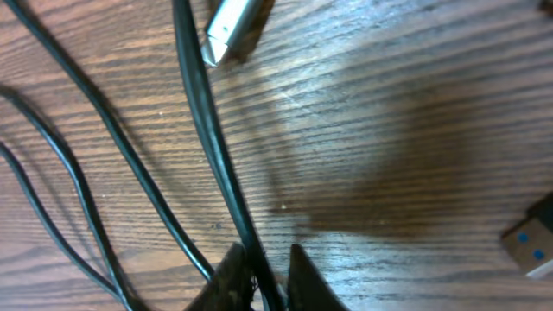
Question: How far does the spot at pixel (178,221) sit from the spot at pixel (448,205) (mm)?
Answer: 111 millimeters

Question: Compute the depth of the spot at pixel (479,104) in camera coordinates. (in mm)
Answer: 82 millimeters

Question: Say whether the spot at pixel (297,51) is located less than 50 millimeters from the camera that shot this.
Answer: No

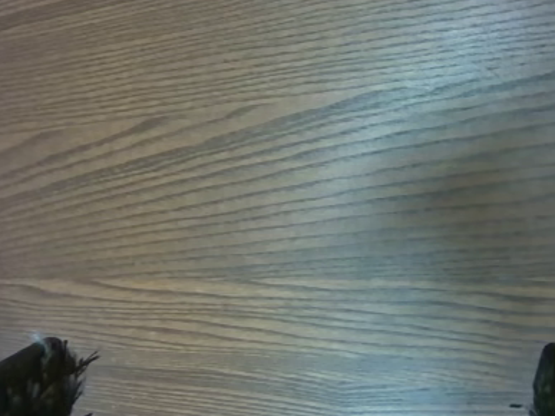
Question: How far does the spot at pixel (118,260) sit from the spot at pixel (329,214) (mm)?
Answer: 175 millimeters

Question: Compute the depth of the spot at pixel (68,200) in camera coordinates. (in mm)
Answer: 380 millimeters

Question: Say whether the spot at pixel (118,260) is located less than 900 millimeters from the camera that shot this.
Answer: Yes

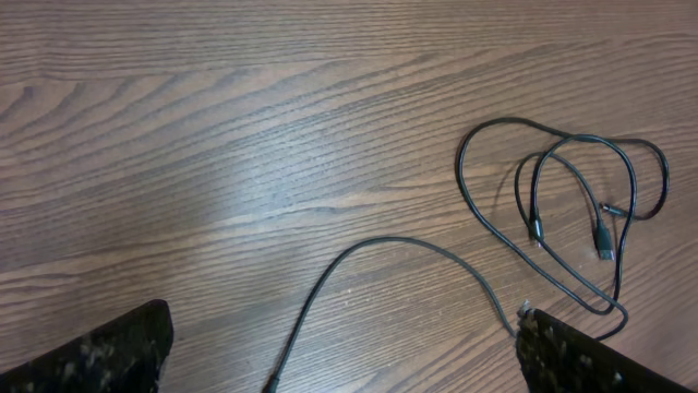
Question: How far does the spot at pixel (290,168) sit from the spot at pixel (278,82) (mm)?
Answer: 75 millimeters

Question: Compute the depth of the spot at pixel (290,168) in camera coordinates. (in mm)
Answer: 304 millimeters

Question: Say whether the spot at pixel (281,158) is located less than 500 millimeters from the camera that shot this.
Answer: Yes

